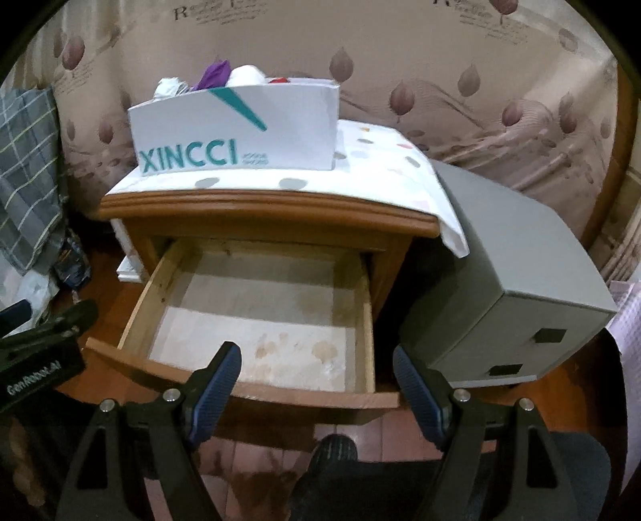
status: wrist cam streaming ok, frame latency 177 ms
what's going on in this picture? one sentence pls A gripper is held in front of a wooden nightstand with its empty drawer pulled out, a white box on top and a grey cabinet beside it.
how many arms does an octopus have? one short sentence An octopus has eight arms.
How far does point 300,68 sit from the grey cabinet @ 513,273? approx 580 mm
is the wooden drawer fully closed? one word No
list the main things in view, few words wooden nightstand, open drawer, white XINCCI box, grey cabinet, curtain, gripper
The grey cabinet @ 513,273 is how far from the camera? Around 243 mm.
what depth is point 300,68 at It's 413 mm away.
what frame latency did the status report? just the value 177 ms
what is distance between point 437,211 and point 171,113 Roughly 353 mm in a straight line.
